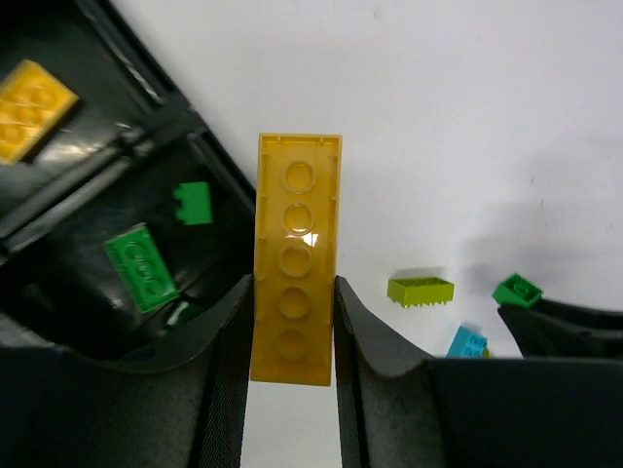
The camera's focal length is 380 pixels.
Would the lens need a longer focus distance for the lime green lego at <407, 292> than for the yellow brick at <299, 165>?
Yes.
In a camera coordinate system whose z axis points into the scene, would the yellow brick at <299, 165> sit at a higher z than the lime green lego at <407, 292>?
No.
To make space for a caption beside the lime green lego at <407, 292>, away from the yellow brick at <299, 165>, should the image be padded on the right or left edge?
Right.
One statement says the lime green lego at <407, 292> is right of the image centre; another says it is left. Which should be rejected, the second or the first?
The second.
